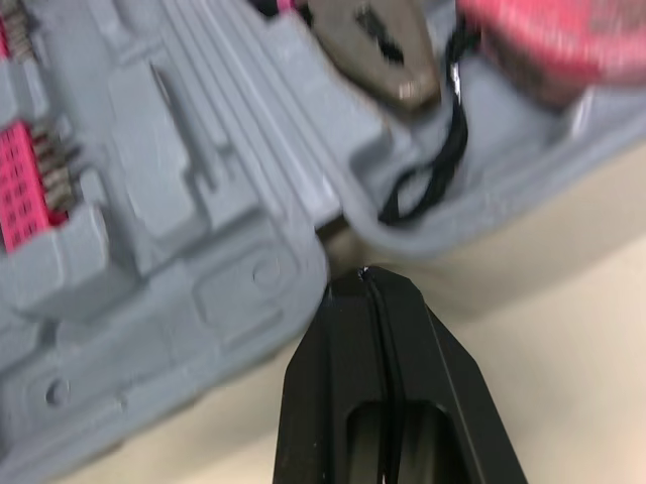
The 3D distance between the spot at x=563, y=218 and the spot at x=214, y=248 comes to 8.8 cm.
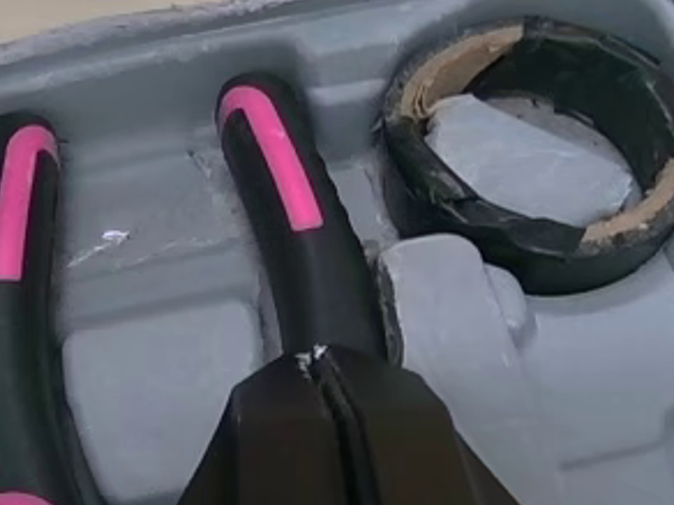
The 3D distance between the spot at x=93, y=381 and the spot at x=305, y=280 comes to 3.1 cm.
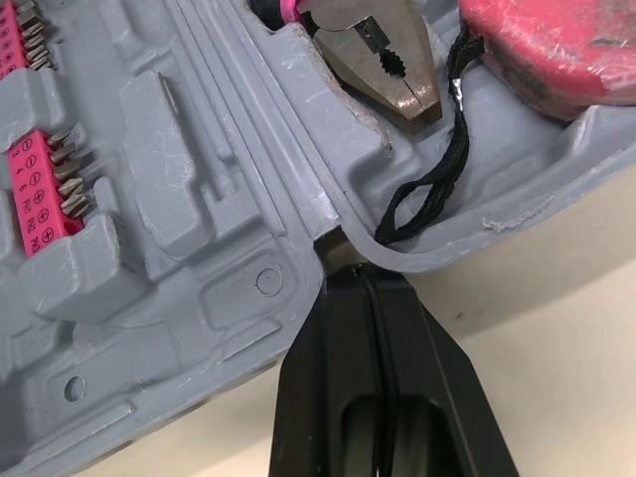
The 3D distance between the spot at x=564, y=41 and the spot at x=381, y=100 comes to 4.1 cm.
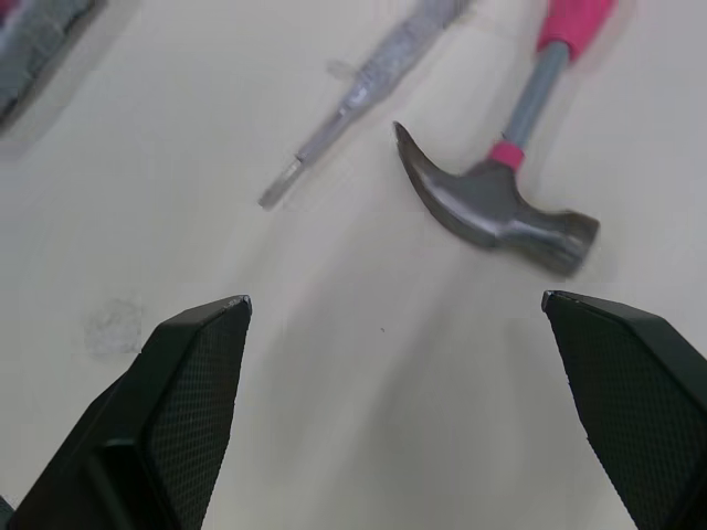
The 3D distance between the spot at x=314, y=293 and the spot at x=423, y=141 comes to 6.8 cm.
